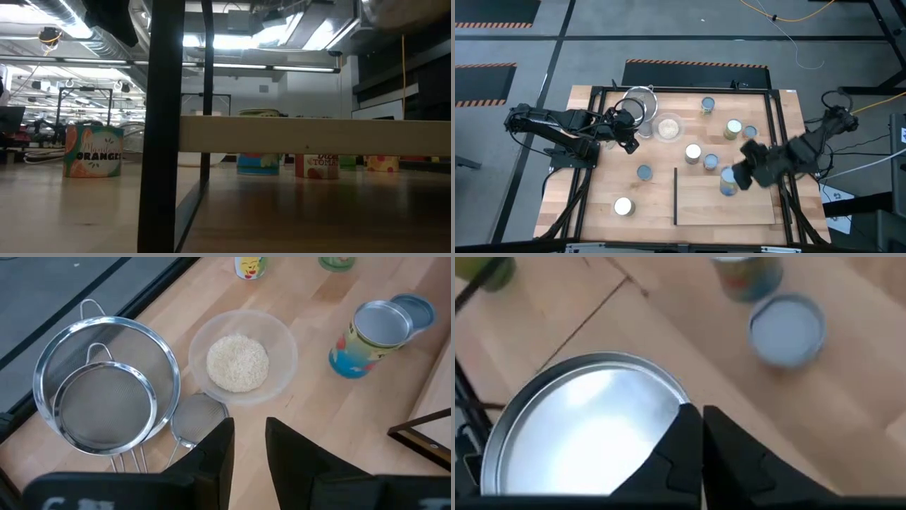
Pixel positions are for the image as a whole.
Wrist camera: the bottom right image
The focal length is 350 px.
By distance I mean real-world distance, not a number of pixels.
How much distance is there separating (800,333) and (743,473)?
0.829 ft

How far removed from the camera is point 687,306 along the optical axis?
38.7 centimetres

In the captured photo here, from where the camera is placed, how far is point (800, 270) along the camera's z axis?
0.353 meters

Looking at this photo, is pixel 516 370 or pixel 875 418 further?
pixel 516 370

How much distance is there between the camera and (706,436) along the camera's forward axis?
83 millimetres

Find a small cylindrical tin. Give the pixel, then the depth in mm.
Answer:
[787,333], 298 mm

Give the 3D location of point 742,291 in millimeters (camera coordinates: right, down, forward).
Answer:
(61, -91, 341)

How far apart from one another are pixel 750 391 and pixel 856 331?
113 mm

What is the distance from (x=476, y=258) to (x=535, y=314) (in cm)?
9.8

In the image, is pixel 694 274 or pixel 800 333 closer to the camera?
pixel 800 333

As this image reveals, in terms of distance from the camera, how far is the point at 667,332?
34.2cm

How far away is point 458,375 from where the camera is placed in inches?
18.98

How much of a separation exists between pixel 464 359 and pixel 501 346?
0.230ft

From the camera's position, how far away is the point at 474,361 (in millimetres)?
479

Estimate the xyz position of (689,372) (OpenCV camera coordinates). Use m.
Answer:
(0.008, -0.011, 0.329)

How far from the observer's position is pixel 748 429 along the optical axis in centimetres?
30.5

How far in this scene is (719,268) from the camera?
30.4 centimetres
